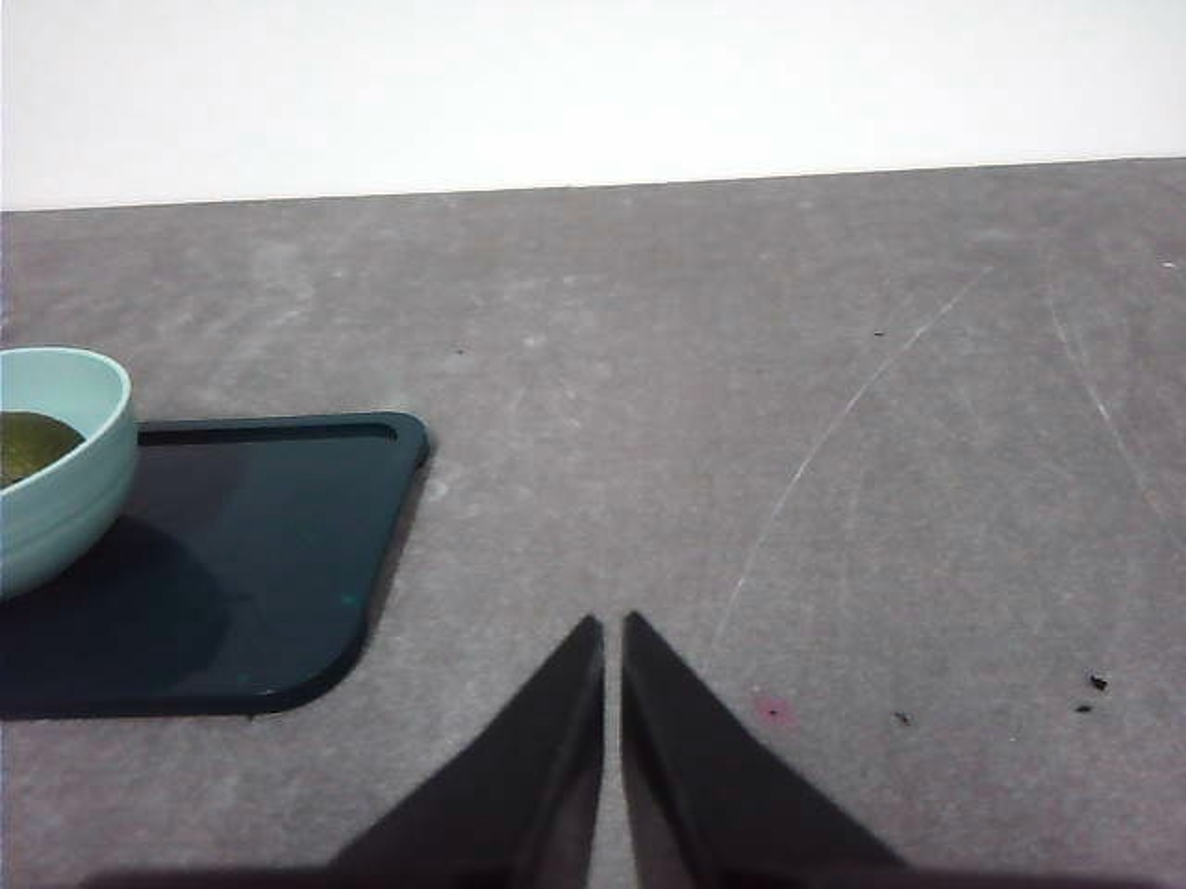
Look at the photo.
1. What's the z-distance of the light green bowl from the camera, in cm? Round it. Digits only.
27
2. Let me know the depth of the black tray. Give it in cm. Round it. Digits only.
31
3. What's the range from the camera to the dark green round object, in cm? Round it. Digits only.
30
